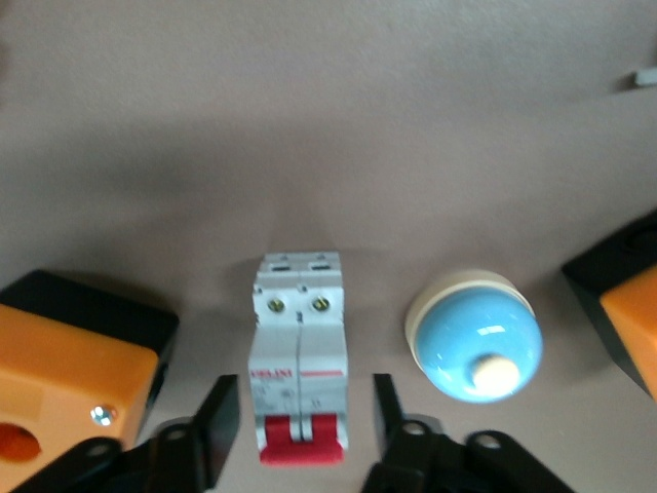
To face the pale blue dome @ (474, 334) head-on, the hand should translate 73 millimetres right and 21 millimetres up.
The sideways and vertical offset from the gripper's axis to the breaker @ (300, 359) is 1 millimetre left and 20 millimetres up.
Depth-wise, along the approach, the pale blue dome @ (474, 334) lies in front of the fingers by 10 millimetres.
